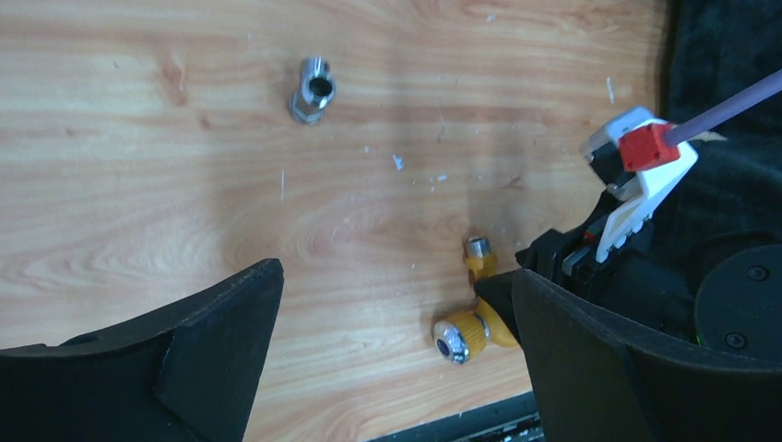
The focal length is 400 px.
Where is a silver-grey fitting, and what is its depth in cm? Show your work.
Pixel: (313, 96)
Endpoints: (300, 87), (332, 97)
Size in the image = √((332 - 300)² + (97 - 87)²) = 34 px
Real size ≈ 2.1 cm
Distance from the camera = focal length · real size / size in the image = 400 · 2.1 / 34 = 24.7 cm
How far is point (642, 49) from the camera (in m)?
0.427
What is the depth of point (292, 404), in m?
0.301
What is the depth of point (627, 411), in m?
0.074
